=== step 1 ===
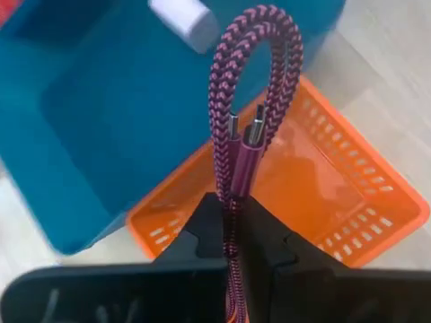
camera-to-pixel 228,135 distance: 8 cm
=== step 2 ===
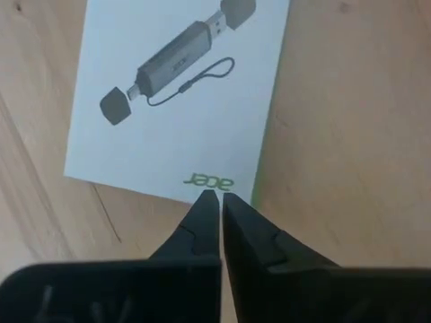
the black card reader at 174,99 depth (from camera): 12 cm
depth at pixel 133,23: 12 cm
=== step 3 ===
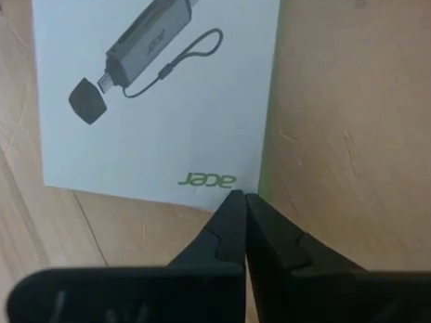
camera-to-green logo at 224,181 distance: 11 cm
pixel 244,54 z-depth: 11 cm
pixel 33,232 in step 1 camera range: 29 cm
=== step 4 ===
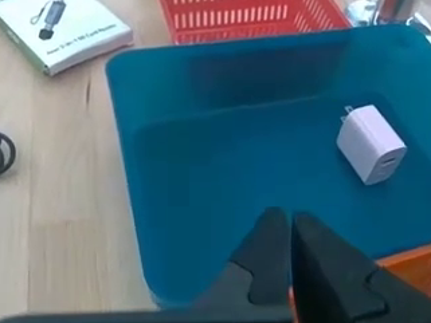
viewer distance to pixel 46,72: 38 cm
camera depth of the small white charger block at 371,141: 30 cm
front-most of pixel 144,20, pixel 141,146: pixel 141,146
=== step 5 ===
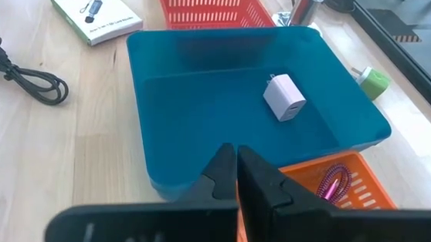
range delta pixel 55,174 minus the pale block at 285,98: -6 cm
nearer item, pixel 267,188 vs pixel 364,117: pixel 267,188
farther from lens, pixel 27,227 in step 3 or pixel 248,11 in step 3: pixel 27,227 in step 3
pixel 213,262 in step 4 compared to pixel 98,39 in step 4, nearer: pixel 213,262 in step 4
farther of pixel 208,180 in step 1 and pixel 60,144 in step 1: pixel 60,144 in step 1
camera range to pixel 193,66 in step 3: 11 cm
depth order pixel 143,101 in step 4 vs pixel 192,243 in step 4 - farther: pixel 143,101 in step 4
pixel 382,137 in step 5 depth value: 26 cm
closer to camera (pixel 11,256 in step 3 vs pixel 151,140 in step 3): pixel 151,140 in step 3
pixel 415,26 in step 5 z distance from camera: 248 cm
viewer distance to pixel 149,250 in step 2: 14 cm
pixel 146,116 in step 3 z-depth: 11 cm
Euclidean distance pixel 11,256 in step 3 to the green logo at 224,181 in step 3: 11 cm
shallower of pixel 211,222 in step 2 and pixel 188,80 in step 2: pixel 211,222 in step 2
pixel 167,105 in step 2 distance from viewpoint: 12 cm
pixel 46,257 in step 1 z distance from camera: 28 cm
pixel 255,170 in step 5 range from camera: 8 cm
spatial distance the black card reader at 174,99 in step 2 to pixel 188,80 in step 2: 1 cm
